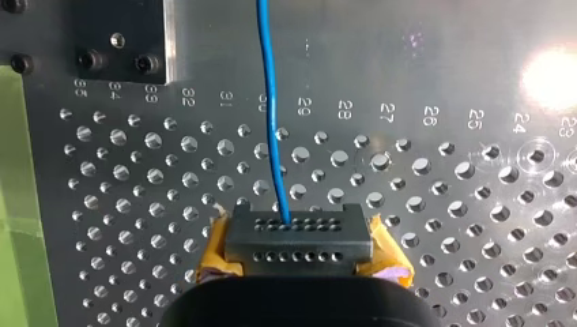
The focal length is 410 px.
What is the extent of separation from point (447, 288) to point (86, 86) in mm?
218

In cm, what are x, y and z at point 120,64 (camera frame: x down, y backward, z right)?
(-5.5, -20.5, -8.4)

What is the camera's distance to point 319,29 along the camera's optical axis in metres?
0.189

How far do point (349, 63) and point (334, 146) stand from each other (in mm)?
41

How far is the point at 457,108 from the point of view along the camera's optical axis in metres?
0.190

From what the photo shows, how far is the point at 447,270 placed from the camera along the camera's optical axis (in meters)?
0.216

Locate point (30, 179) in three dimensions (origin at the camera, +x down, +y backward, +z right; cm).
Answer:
(0.2, -24.0, -15.1)

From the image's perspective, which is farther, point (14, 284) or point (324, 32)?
point (14, 284)

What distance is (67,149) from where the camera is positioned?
230mm

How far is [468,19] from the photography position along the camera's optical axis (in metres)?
0.178

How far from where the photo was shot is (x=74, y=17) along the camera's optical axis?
0.204 meters

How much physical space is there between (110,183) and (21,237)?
77 millimetres

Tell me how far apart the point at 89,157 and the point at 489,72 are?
0.686 ft

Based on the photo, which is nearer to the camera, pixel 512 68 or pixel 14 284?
pixel 512 68

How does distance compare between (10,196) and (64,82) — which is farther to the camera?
(10,196)

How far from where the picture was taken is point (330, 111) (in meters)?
0.200

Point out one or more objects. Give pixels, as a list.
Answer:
- blue cable [271,102]

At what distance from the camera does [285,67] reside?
0.197m
